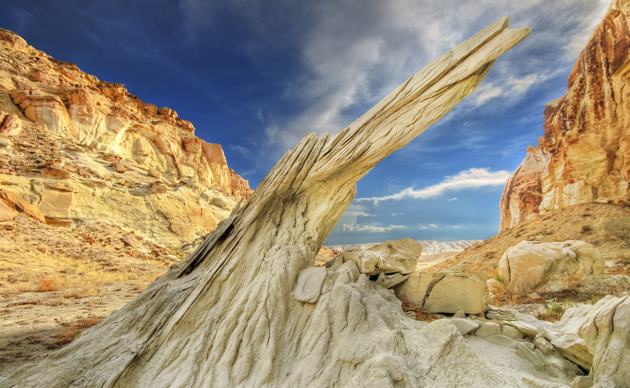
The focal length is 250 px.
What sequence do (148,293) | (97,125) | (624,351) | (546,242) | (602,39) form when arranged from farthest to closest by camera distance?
(97,125), (602,39), (546,242), (148,293), (624,351)

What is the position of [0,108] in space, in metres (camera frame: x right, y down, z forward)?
(-29.00, -7.93, 22.81)

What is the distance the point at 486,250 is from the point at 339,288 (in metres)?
27.5

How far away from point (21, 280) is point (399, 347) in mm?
15790

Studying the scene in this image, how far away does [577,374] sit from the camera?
3246 millimetres

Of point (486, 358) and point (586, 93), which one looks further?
point (586, 93)

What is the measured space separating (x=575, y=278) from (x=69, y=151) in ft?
121

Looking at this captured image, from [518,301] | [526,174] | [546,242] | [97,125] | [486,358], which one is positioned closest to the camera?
[486,358]

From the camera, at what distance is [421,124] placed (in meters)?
4.56

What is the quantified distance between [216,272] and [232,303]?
0.65 meters

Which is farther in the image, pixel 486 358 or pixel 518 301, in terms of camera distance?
pixel 518 301

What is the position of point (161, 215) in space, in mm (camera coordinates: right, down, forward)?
(-15203, 2169, 24500)

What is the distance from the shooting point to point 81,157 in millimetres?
23812

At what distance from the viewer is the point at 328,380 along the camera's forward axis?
10.3ft

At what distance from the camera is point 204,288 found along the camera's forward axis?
176 inches

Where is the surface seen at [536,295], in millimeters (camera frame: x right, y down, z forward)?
(7784, 3574, 8672)

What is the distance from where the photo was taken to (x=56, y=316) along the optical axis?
7250 millimetres

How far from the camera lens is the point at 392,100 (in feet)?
16.1

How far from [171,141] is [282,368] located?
38.8m

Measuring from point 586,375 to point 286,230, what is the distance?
4.88m

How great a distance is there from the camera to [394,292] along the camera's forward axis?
5.59 m

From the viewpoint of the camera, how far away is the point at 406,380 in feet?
8.91

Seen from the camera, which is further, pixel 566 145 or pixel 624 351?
pixel 566 145
